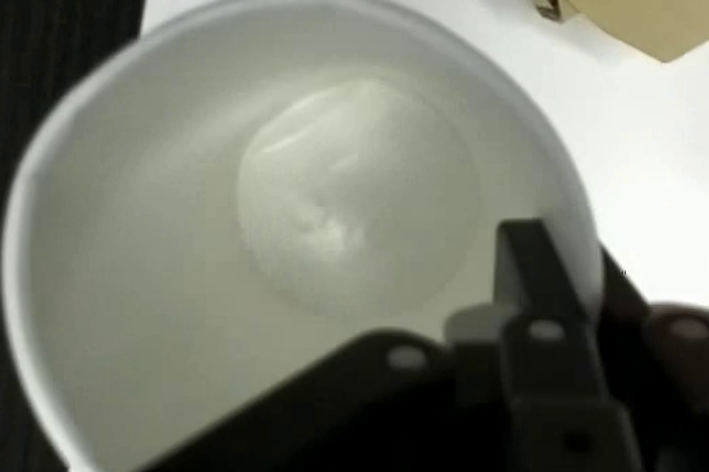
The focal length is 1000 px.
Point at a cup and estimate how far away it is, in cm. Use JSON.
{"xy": [282, 165], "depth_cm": 21.5}
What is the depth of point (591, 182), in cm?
36.7
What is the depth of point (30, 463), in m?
1.240
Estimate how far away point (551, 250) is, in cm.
15.4
